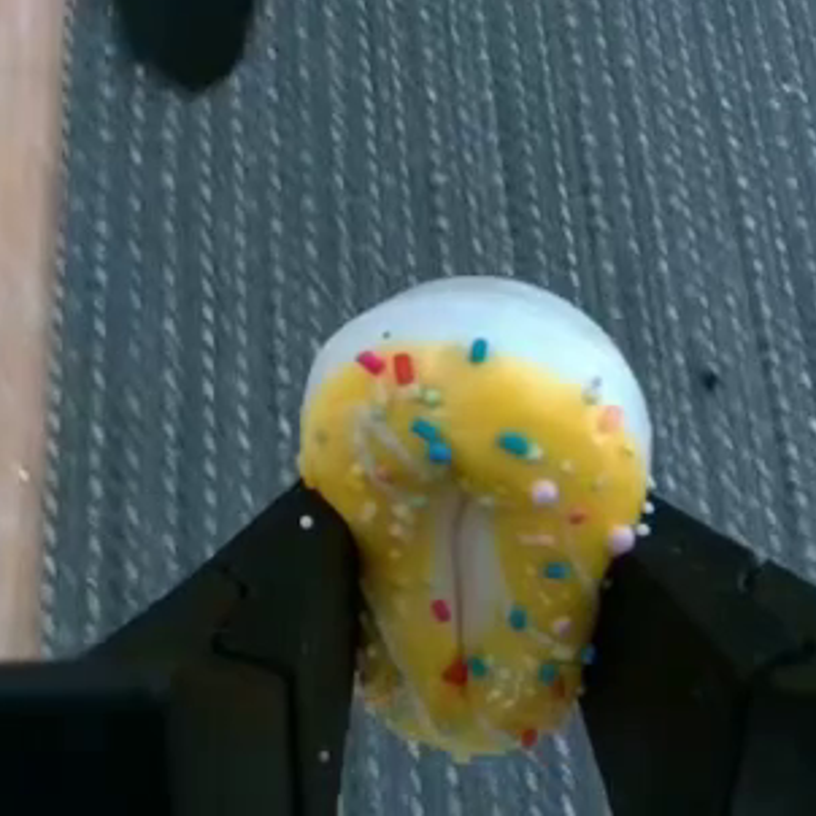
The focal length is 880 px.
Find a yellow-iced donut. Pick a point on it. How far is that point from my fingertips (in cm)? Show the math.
Where the fingertips would meet: at (453, 484), depth: about 10.9 cm
Yellow-iced donut: at (468, 449), depth: about 7.3 cm
Ahead = object depth - fingertip depth = 7.3 - 10.9 = -3.6 cm
Right of the fingertips: about -0.2 cm
Down from the fingertips: about -0.9 cm
Straight-line distance = sqrt(ahead^2 + right^2 + down^2) = sqrt((-3.6)^2 + (-0.2)^2 + (-0.9)^2) = 3.7 cm
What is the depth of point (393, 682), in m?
0.09
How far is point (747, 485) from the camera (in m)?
0.18
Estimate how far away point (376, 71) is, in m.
0.20
